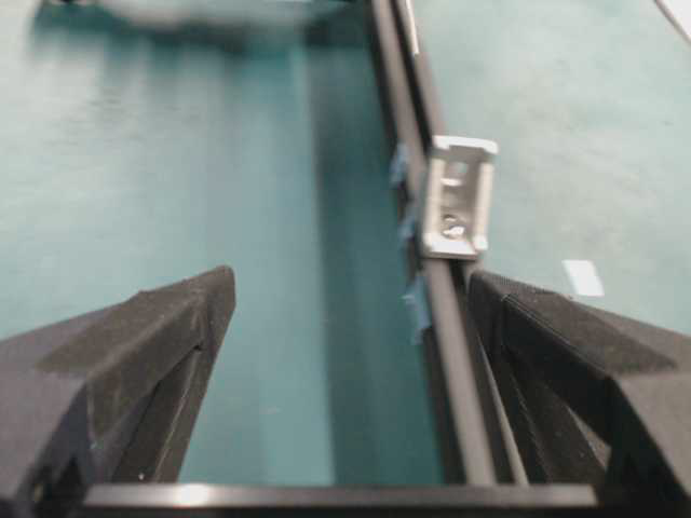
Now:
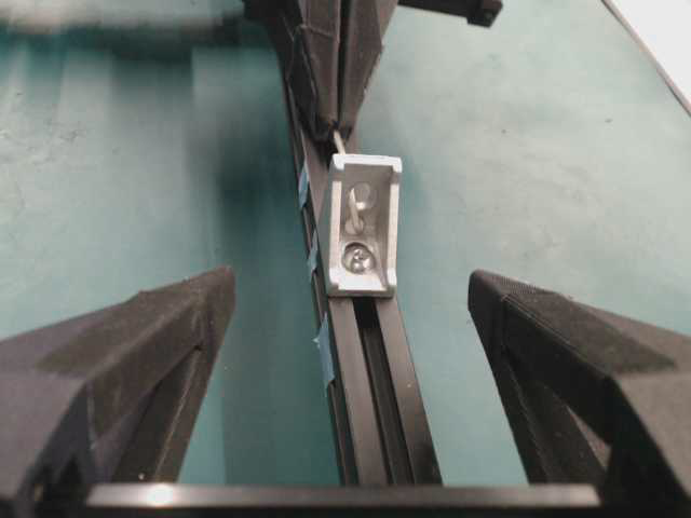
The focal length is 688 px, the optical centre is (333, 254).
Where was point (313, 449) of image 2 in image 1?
[403, 388]
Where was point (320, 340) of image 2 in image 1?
[410, 296]
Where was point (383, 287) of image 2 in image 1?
[473, 251]
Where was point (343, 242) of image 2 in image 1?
[439, 212]
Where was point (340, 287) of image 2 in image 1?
[435, 250]
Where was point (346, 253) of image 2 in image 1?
[441, 221]
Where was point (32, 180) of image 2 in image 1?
[159, 154]
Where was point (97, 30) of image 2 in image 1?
[206, 26]
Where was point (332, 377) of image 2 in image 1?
[425, 325]
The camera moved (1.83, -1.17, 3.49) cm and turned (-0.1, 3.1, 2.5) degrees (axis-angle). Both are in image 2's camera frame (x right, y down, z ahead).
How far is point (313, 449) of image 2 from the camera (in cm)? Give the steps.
Same point in image 1: (403, 388)
Lens distortion: small
Without the rotation = (403, 388) rotated by (0.1, -3.1, -2.5) degrees = (371, 384)
Shift in y = 384 - 449 = -65 px
Pixels from centre = 384 - 254 = 130 px
Depth = (focal length · move down - pixels from centre · move ahead) / shift = (688 · (-1.17) - 130 · 3.49) / (-65) = (-804.96 - 453.7) / (-65) = -1258.66 / (-65) = 19.4 cm
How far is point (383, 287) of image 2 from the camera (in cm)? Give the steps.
Same point in image 1: (473, 251)
Lens distortion: small
Without the rotation = (473, 251) rotated by (0.1, -3.1, -2.5) degrees = (434, 245)
Shift in x = 434 - 383 = 51 px
Pixels from centre = 434 - 333 = 101 px
Depth = (focal length · move right - pixels from centre · move ahead) / shift = (688 · 1.83 - 101 · 3.49) / 51 = (1259.04 - 352.49) / 51 = 906.55 / 51 = 17.8 cm
